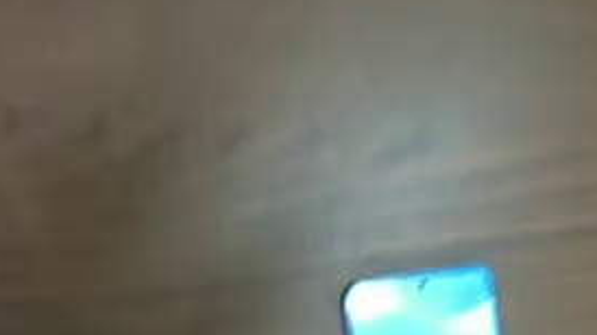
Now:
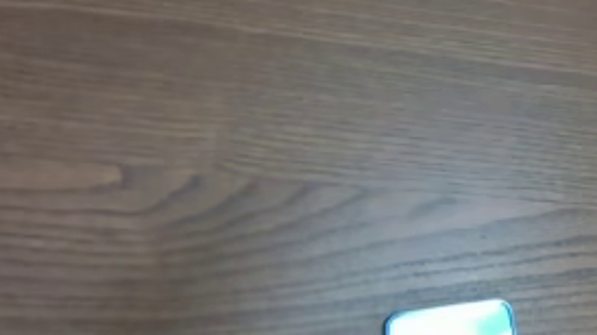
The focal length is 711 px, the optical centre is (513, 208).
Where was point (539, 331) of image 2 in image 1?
[524, 300]
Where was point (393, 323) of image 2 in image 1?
[352, 294]
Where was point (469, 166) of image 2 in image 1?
[444, 104]
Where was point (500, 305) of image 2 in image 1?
[480, 273]
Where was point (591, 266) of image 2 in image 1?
[585, 224]
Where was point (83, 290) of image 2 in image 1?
out of view
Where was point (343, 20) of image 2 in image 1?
out of view
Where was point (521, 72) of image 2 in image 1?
out of view
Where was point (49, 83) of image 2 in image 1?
out of view
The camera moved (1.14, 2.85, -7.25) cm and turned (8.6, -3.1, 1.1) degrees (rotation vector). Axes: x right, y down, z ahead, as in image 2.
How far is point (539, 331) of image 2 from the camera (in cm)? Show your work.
Match in image 1: (524, 300)
Lens distortion: small
With the camera's turn undone = (524, 300) rotated by (-8.6, 3.1, -1.1) degrees = (566, 411)
Parallax in y = 411 - 331 = 80 px
Pixels from centre = 411 - 208 = 203 px
Depth = (focal length · move down - pixels from centre · move ahead) / parallax = (711 · 2.85 - 203 · (-7.25)) / 80 = (2026.35 - (-1471.75)) / 80 = 3498.1 / 80 = 43.7 cm
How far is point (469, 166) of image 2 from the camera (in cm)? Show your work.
Match in image 1: (444, 104)
Lens distortion: small
With the camera's turn undone = (444, 104) rotated by (-8.6, 3.1, -1.1) degrees = (482, 213)
Parallax in y = 213 - 166 = 47 px
Pixels from centre = 213 - 208 = 5 px
Depth = (focal length · move down - pixels from centre · move ahead) / parallax = (711 · 2.85 - 5 · (-7.25)) / 47 = (2026.35 - (-36.25)) / 47 = 2062.6 / 47 = 43.9 cm
